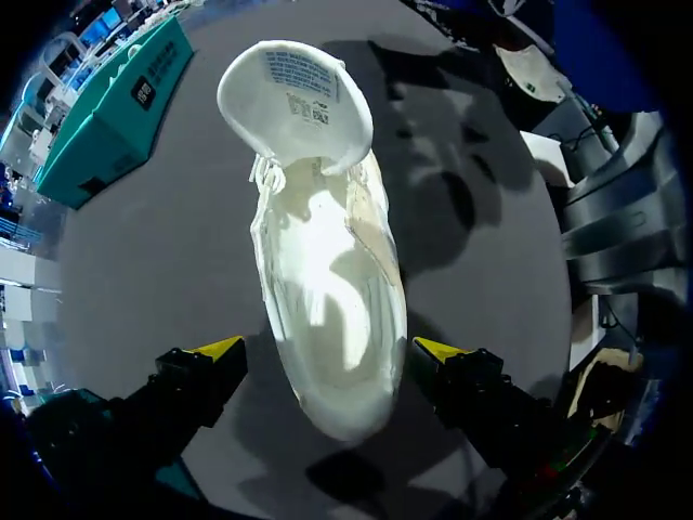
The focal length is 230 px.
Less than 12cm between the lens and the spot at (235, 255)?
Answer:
No
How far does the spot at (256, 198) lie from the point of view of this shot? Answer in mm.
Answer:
227mm from the camera.
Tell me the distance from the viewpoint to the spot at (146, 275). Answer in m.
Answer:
0.214m.
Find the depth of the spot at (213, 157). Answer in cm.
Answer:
Roughly 23.7cm.
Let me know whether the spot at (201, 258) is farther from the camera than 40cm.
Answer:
No
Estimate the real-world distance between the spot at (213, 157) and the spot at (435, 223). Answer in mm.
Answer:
About 275mm, straight-line.
